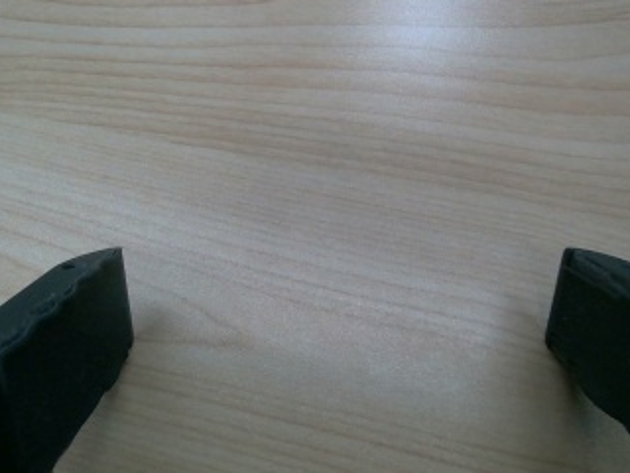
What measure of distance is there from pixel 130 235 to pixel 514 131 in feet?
0.366

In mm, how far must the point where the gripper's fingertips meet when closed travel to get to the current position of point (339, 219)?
11

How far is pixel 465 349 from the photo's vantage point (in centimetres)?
9.8

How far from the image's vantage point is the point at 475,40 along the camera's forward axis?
14.3 centimetres

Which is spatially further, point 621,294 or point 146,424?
point 146,424

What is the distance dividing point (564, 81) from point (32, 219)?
161 mm

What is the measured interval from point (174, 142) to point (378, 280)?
0.069 m

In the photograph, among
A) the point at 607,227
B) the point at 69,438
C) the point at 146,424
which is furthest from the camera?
the point at 607,227

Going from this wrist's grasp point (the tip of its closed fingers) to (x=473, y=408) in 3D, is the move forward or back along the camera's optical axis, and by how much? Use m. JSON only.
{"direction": "back", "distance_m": 0.020}

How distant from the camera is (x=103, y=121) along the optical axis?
124 mm

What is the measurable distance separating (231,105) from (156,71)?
0.028 meters

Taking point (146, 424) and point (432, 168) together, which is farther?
point (432, 168)

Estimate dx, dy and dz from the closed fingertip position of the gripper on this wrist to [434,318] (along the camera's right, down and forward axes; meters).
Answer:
(0.022, 0.013, -0.011)

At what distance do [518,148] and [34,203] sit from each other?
135 millimetres

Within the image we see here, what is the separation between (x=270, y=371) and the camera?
0.311ft

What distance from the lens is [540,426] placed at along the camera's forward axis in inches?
3.60

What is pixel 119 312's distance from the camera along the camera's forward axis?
0.261ft

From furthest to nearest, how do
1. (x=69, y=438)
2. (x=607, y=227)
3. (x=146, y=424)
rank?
(x=607, y=227) → (x=146, y=424) → (x=69, y=438)

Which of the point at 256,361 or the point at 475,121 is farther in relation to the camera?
the point at 475,121

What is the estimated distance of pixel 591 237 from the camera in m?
0.112

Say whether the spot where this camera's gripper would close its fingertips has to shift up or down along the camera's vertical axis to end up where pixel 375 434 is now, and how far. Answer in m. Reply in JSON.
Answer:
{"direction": "down", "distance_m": 0.035}

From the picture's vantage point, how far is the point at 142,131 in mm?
123

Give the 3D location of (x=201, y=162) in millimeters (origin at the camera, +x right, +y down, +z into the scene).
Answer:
(-32, -21, 119)

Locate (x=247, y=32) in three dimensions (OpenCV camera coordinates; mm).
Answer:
(-23, -68, 143)

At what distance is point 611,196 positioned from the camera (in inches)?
4.62

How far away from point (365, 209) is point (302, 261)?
0.073ft

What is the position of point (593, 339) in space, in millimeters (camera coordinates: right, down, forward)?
(48, 18, 75)
